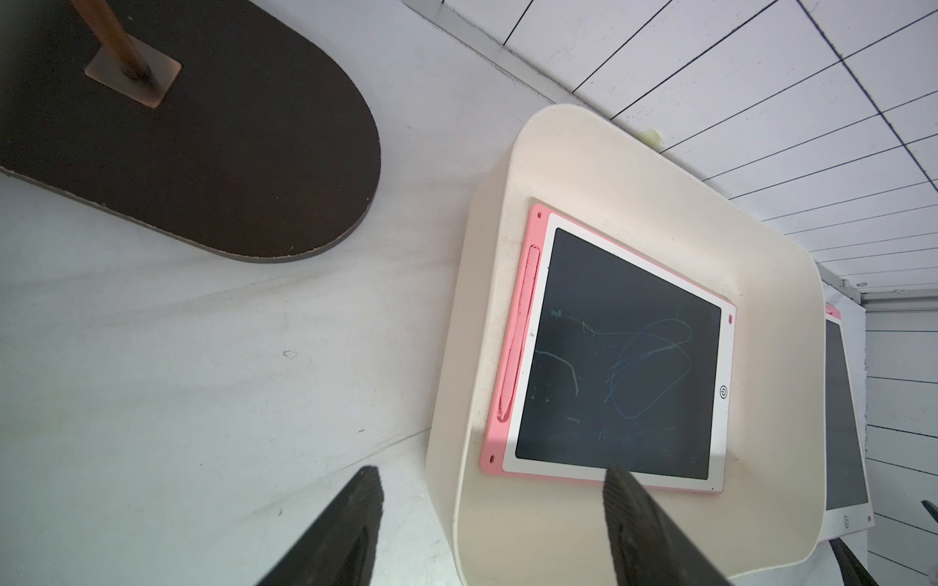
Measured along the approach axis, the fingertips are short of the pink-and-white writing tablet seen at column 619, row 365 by 6.1 in.
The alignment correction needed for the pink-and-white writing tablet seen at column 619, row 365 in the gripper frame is 4.4 in right and 3.3 in down.
